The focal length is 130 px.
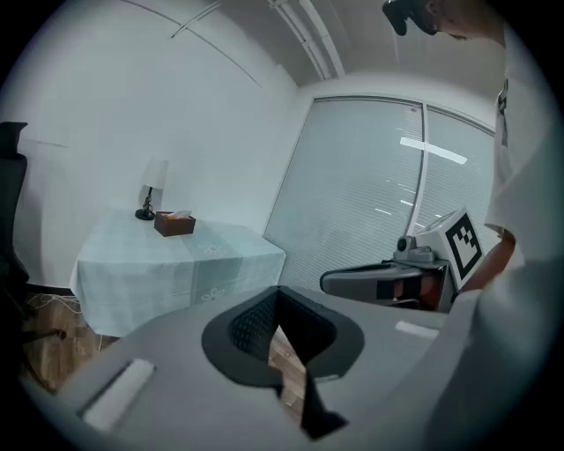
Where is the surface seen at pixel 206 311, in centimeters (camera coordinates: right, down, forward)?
(-4.4, 5.1, 6.4)

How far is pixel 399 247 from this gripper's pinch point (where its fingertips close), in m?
0.16

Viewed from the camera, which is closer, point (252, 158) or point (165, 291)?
point (165, 291)

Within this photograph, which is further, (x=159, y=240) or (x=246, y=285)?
(x=246, y=285)

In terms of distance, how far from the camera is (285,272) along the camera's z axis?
1.15m

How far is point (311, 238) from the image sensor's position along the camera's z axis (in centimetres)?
106.0

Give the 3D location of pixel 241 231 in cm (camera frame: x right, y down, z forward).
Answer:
(-37.6, 6.0, 120.4)

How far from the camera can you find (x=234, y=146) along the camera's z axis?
104.6cm

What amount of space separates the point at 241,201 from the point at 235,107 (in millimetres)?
876

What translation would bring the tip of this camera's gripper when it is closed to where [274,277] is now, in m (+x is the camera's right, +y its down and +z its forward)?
(-0.071, 0.429, 1.045)

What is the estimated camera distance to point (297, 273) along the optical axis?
108.7 centimetres

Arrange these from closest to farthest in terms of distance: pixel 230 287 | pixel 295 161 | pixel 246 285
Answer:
pixel 230 287 < pixel 246 285 < pixel 295 161

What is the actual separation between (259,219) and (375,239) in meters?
1.04

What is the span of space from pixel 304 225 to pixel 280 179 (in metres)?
0.53

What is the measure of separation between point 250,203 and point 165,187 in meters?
0.84

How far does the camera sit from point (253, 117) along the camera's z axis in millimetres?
1055

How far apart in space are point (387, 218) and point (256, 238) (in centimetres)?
105.5

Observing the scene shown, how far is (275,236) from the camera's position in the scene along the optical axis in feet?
4.07

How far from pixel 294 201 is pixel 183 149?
97.7 centimetres

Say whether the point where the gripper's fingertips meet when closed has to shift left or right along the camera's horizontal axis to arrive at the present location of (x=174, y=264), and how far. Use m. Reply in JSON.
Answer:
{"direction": "left", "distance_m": 0.435}

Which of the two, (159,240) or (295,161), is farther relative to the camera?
(295,161)

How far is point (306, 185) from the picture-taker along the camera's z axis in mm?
1138

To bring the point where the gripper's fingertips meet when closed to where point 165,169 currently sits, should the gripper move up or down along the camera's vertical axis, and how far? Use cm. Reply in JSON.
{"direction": "up", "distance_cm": 37.8}

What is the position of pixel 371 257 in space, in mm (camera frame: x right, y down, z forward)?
(630, 231, 815)

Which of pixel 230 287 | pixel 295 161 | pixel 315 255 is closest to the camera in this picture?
pixel 230 287

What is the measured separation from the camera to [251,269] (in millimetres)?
845

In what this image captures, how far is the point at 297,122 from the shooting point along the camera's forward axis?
124.9cm
